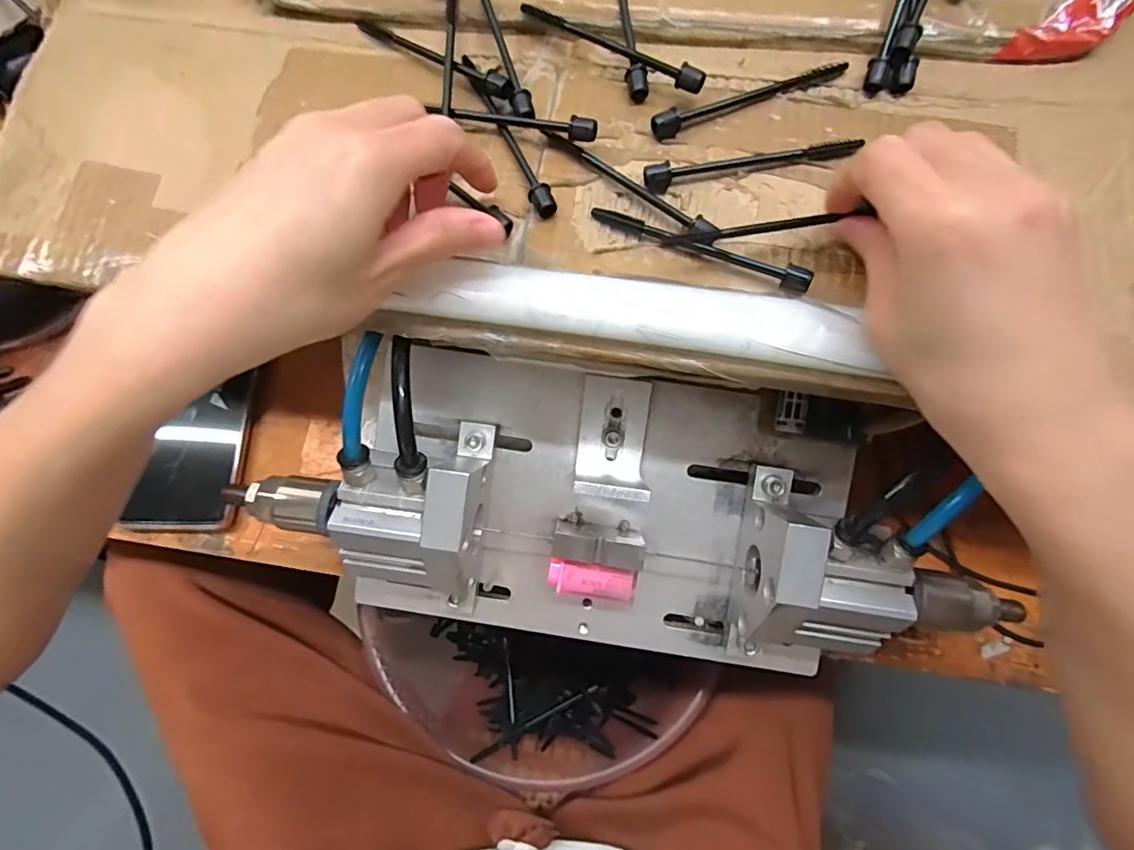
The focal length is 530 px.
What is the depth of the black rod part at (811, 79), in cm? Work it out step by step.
Edges: (652, 133), (848, 62)
Actual span ≈ 9.9 cm
Apparent span = √((848 − 652)² + (133 − 62)²) = 208 px
Depth = focal length × actual span / apparent span = 530 × 9.9 / 208 = 25.2 cm
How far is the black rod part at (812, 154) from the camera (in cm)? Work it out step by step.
Edges: (644, 185), (865, 140)
Actual span ≈ 10.4 cm
Apparent span = √((865 − 644)² + (185 − 140)²) = 226 px
Depth = focal length × actual span / apparent span = 530 × 10.4 / 226 = 24.4 cm
